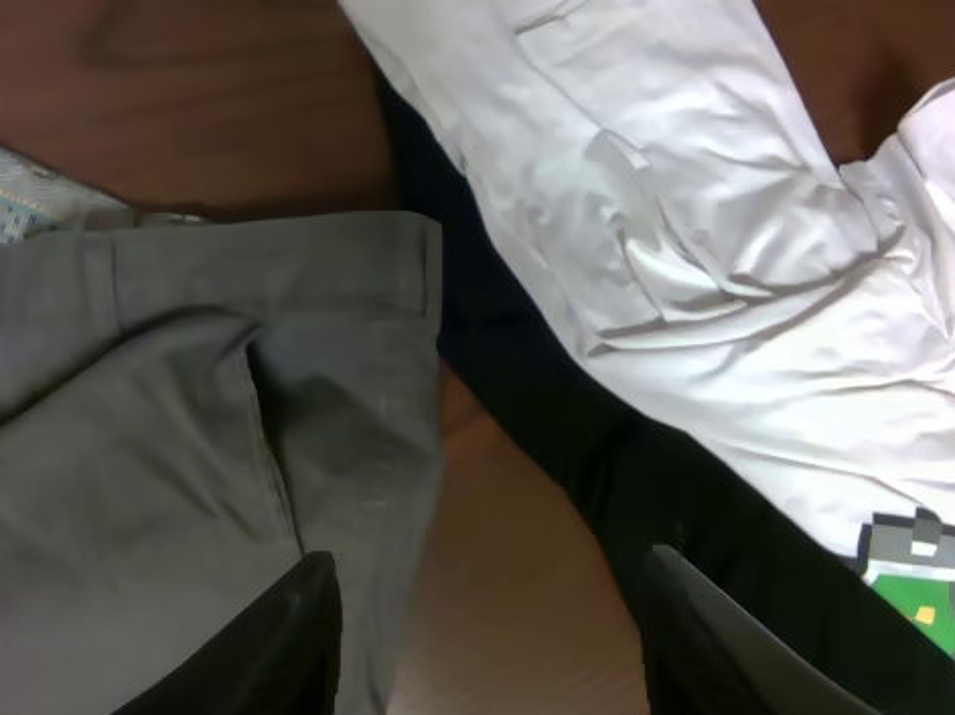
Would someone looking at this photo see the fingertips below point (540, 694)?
no

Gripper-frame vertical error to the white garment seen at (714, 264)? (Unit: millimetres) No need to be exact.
25 down

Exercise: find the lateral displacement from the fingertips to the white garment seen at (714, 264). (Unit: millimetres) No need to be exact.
118 right

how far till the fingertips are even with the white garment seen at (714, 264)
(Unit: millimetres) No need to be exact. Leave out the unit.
263

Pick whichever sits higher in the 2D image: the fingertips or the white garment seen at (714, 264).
the white garment seen at (714, 264)

